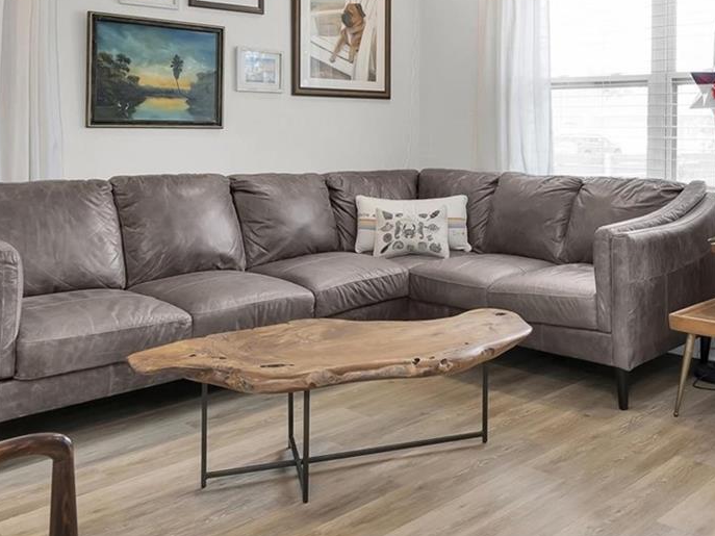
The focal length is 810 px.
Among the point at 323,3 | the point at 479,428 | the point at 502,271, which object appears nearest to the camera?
the point at 479,428

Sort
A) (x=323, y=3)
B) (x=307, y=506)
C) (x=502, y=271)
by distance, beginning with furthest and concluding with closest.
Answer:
(x=323, y=3), (x=502, y=271), (x=307, y=506)

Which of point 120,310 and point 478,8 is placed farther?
point 478,8

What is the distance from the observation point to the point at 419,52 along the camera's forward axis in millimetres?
5306

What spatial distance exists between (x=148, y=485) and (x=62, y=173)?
5.70 ft

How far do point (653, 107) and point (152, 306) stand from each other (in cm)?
260

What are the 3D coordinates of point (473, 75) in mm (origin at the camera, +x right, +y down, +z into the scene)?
(720, -1209, 4942)

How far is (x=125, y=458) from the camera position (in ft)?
10.4

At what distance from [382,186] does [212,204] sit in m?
1.06

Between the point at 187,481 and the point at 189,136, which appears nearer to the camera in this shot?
the point at 187,481

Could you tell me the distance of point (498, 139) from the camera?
4.76 metres

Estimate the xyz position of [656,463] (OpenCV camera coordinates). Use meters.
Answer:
(1.03, 0.68, 2.76)

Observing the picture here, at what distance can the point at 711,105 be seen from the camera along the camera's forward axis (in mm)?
3674

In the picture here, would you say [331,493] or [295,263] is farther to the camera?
[295,263]

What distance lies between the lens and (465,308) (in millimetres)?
3899

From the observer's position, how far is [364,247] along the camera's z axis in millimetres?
4520

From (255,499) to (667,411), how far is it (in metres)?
1.64

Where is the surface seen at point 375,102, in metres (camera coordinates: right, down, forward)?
(0.12, -1.06, 5.16)

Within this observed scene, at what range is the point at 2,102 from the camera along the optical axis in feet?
12.5

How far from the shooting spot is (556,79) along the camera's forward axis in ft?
14.9

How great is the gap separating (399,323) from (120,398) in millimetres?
1390

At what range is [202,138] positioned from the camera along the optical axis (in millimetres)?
4472

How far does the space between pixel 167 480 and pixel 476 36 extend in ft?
10.3
